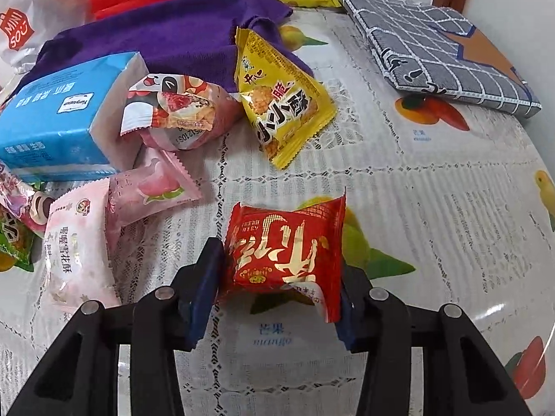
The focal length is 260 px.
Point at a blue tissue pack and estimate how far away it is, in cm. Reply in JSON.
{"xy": [57, 121], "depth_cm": 11.6}
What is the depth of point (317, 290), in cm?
8.2
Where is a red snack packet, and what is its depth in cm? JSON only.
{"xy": [285, 251], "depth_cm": 9.1}
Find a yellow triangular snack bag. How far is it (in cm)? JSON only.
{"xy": [283, 104], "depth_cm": 15.6}
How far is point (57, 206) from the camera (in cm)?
11.3
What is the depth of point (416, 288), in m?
0.114
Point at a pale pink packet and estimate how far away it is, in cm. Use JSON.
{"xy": [74, 255], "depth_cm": 9.7}
